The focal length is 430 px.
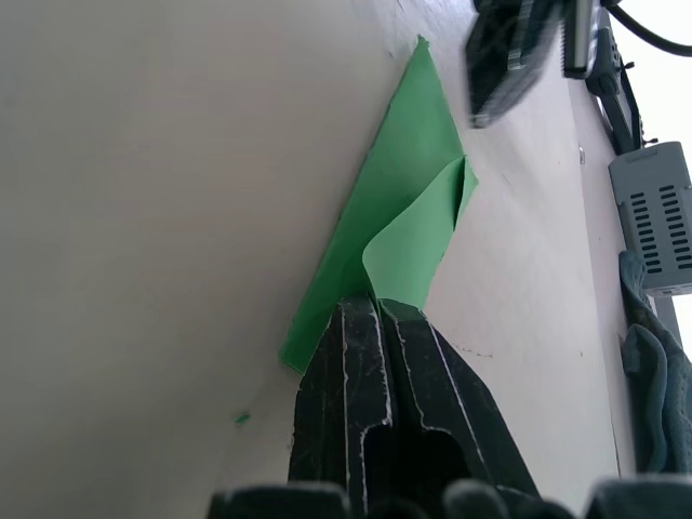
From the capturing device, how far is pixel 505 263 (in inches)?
7.53

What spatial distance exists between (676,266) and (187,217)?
57.8 centimetres

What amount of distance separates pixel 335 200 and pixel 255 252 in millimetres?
31

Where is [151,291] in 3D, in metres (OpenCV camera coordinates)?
(-0.036, 0.007, 0.078)

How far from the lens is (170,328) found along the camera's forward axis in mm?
79

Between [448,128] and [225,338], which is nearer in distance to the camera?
[225,338]

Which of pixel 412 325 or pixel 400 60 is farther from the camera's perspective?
pixel 400 60

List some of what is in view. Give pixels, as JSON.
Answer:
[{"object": "paper", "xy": [416, 243]}]

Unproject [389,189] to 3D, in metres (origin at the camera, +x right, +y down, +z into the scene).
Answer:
(0.013, -0.020, 0.129)

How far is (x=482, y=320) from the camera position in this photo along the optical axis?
16.4 cm

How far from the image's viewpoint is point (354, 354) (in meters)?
0.069

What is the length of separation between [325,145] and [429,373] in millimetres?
74

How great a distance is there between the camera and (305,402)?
2.60 inches

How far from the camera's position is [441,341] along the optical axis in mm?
72

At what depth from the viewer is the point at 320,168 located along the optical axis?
114mm

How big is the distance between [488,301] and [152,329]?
13.3 cm

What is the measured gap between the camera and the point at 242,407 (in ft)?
0.281

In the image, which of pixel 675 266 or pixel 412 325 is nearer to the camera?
pixel 412 325
